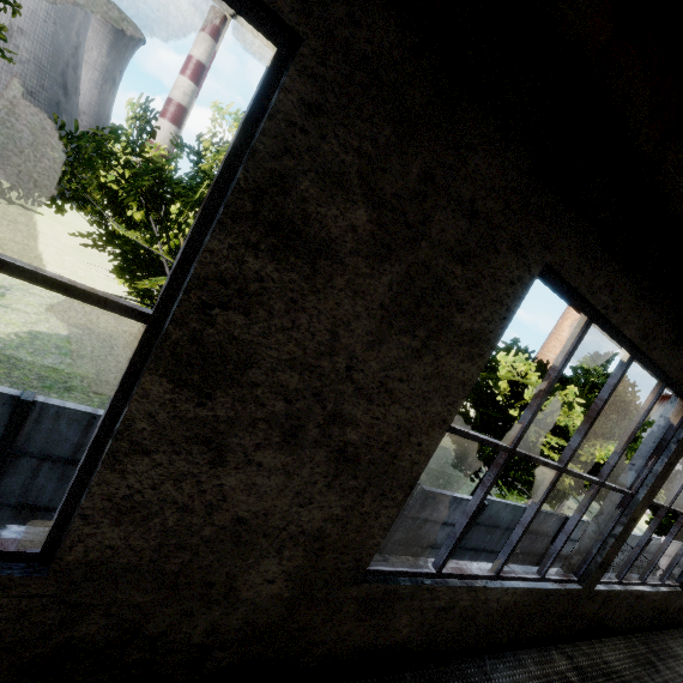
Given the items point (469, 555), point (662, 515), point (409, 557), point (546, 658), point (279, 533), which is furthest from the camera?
point (469, 555)

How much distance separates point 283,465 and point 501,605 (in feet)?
11.1

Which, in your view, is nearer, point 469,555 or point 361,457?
point 361,457

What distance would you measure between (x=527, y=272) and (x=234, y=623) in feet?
9.63

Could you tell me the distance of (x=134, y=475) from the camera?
1816 millimetres

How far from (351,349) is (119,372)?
16710mm

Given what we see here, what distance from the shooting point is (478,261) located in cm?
232

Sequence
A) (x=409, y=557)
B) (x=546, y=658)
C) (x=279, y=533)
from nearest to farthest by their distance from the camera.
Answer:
1. (x=279, y=533)
2. (x=409, y=557)
3. (x=546, y=658)

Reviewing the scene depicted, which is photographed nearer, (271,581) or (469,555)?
(271,581)

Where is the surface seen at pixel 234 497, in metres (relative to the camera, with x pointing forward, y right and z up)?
(2.11, -0.59, -0.86)

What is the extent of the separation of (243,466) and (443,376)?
135 cm

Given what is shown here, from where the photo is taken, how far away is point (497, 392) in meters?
15.2

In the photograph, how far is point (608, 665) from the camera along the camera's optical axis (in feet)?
17.5

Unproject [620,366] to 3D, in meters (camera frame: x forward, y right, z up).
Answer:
(3.69, 2.64, -0.23)

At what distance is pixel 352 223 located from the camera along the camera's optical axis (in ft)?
6.14

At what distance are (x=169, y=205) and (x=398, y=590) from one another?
11.3 m

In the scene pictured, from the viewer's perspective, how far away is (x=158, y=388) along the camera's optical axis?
1.73m

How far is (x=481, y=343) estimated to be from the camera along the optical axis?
257cm

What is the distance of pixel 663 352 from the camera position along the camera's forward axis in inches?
147

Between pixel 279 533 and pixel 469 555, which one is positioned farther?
pixel 469 555

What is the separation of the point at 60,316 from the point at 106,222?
382 inches

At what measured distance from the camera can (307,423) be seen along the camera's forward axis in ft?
7.09

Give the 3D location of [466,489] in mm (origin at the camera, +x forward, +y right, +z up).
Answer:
(24838, 7998, -9437)
